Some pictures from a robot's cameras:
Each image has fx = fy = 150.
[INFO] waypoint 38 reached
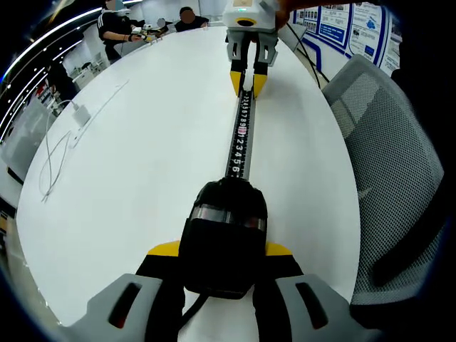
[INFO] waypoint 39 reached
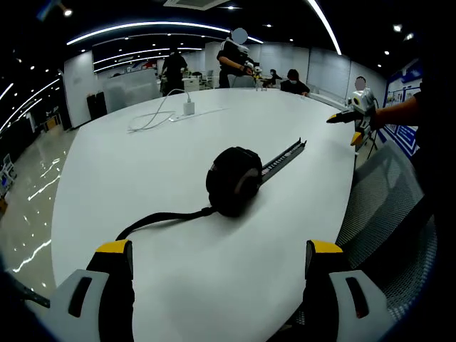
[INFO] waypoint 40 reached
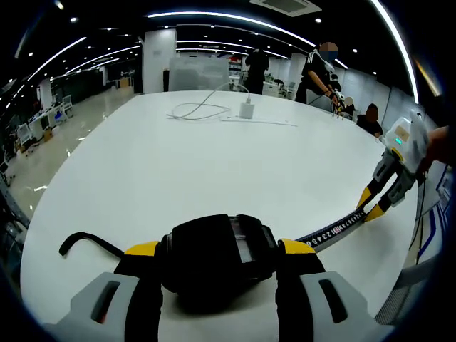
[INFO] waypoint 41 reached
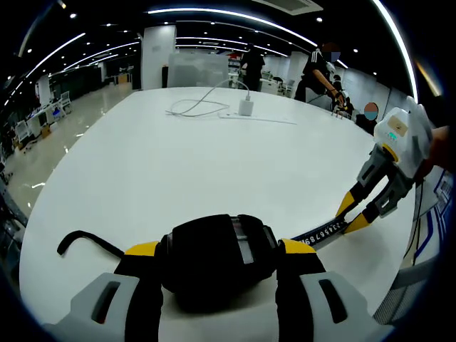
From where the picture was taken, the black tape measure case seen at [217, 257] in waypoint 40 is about 6.8 cm away.
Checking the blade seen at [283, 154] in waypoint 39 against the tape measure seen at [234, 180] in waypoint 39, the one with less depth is the tape measure.
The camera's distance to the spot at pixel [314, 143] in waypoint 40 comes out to 40.4 cm.
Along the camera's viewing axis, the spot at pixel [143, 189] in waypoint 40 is 20.2 cm out.
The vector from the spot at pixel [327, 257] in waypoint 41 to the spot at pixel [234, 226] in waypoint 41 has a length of 16.1 cm.
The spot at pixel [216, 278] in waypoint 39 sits 14.4 cm from the camera.
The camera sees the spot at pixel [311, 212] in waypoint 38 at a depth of 14.8 cm.
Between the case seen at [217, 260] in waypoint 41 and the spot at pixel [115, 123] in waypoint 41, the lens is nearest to the case seen at [217, 260] in waypoint 41.
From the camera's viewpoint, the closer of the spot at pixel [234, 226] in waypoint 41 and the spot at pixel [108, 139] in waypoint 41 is the spot at pixel [234, 226] in waypoint 41.
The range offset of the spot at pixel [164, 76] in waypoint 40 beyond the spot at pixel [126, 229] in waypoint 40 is 330.3 cm.
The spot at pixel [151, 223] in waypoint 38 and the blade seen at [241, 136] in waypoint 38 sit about 15.6 cm from each other.
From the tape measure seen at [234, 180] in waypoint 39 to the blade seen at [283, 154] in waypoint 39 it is 21.4 cm.
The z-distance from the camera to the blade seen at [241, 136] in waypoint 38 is 19.5 cm.
